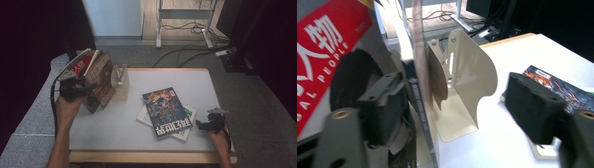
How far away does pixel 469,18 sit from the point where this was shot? 224.3 centimeters
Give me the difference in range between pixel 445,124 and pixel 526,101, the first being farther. 25.7 centimeters
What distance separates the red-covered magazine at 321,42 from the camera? 13.5 centimeters
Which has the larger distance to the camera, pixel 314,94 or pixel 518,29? pixel 518,29
